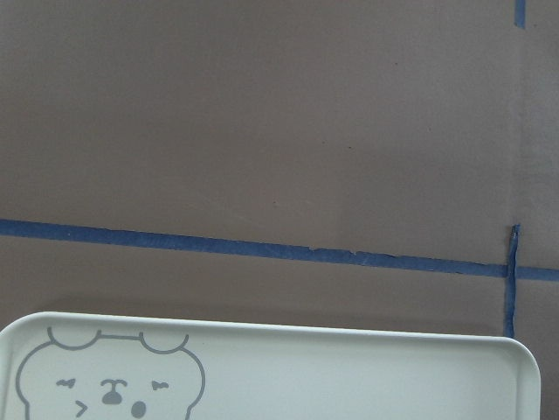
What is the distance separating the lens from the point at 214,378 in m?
0.269

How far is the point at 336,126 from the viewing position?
302mm

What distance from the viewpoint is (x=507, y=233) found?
0.324 metres

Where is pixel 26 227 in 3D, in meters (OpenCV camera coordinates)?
(-0.160, 0.009, 0.256)

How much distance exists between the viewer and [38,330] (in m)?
0.249

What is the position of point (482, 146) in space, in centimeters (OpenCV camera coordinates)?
(16.3, -5.3, 32.6)

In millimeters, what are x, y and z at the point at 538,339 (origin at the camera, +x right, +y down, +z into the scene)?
(206, 101, 322)

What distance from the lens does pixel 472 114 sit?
0.326m

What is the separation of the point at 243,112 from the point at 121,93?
8.2 cm

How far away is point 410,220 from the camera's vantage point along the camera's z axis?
0.309m

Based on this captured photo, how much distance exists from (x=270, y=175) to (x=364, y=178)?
7.2 cm

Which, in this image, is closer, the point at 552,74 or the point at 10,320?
the point at 10,320

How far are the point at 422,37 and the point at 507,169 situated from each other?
0.126 m

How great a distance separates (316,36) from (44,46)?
0.617ft

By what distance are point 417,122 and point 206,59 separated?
0.165 m

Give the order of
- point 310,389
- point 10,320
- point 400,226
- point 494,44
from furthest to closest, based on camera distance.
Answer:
point 494,44 > point 400,226 > point 310,389 > point 10,320

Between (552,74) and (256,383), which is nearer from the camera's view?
(256,383)

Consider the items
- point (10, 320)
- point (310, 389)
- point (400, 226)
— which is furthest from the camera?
point (400, 226)

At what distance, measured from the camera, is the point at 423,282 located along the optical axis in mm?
306

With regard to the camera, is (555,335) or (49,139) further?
(555,335)

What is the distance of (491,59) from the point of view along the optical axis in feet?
1.094

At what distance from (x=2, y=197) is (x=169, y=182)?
4.02 inches

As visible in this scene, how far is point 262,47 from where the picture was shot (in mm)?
296
